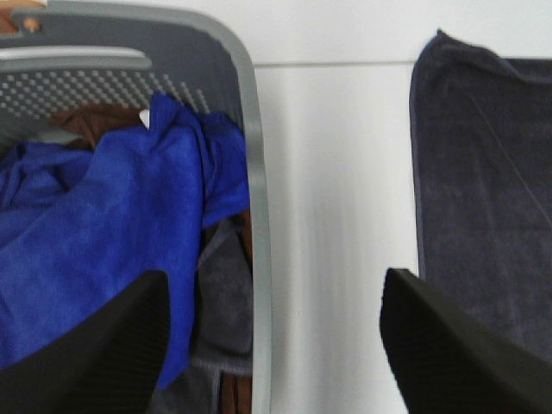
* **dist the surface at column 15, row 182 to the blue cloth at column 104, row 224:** 0.093 meters
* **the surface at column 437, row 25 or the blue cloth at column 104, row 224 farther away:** The surface at column 437, row 25
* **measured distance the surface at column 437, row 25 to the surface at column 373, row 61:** 0.078 meters
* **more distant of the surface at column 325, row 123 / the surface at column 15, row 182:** The surface at column 325, row 123
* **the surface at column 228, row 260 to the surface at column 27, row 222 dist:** 0.151 meters
